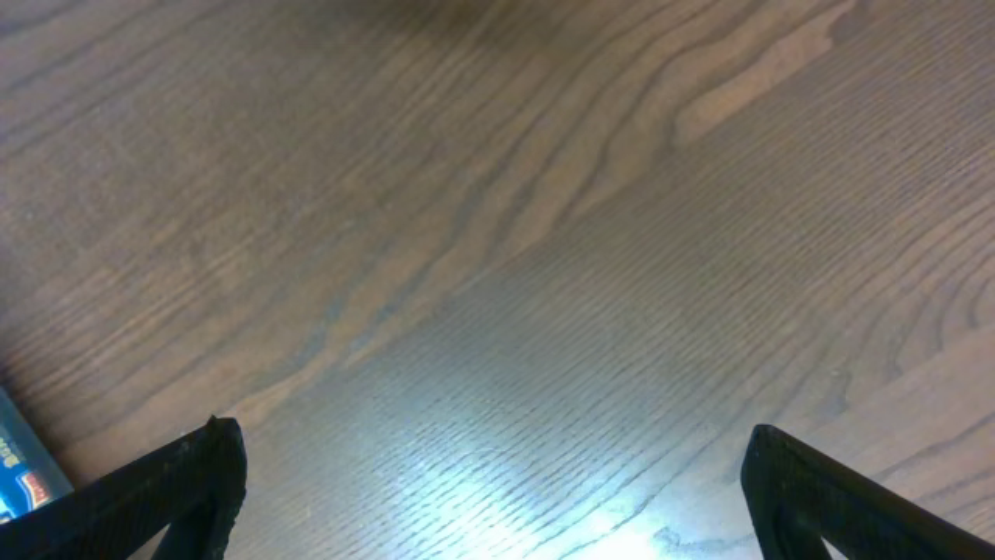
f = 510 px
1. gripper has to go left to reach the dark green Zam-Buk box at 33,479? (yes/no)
Yes
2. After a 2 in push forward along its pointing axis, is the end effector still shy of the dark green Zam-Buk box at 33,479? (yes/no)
Yes
